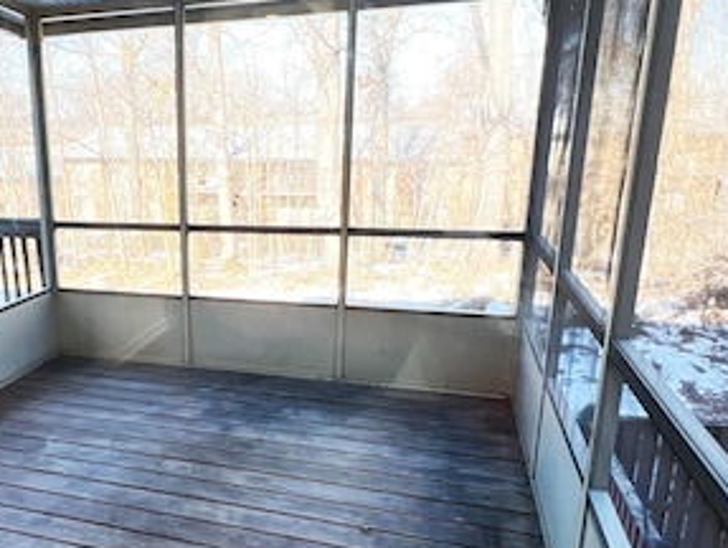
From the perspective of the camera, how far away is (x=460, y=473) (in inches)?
127

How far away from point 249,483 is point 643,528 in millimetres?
1693

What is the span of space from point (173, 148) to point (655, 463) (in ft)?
11.3

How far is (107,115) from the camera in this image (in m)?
4.17

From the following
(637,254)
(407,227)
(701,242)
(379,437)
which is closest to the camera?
(701,242)

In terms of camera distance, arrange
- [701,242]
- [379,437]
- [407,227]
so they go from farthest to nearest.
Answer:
1. [407,227]
2. [379,437]
3. [701,242]

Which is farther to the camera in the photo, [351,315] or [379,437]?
[351,315]

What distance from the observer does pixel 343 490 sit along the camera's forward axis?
294cm

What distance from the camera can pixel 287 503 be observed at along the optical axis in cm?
279

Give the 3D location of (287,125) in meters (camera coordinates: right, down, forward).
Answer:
(-0.54, -0.95, 4.14)

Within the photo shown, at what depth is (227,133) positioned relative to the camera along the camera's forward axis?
4.18 metres

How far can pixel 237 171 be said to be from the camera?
4.22 m

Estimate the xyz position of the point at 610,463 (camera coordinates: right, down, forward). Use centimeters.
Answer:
(70, 58, 211)

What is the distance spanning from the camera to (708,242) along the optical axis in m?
1.58

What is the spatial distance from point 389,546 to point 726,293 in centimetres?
164

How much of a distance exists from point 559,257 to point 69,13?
344cm

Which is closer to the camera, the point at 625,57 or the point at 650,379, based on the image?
the point at 650,379

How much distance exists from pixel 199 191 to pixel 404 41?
5.24 ft

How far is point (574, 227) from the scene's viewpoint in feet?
9.41

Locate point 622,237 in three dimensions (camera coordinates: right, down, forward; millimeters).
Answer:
(682, -97, 1996)

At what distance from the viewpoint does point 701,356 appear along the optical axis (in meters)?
1.56

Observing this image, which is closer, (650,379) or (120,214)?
(650,379)

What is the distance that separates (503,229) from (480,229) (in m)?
0.13
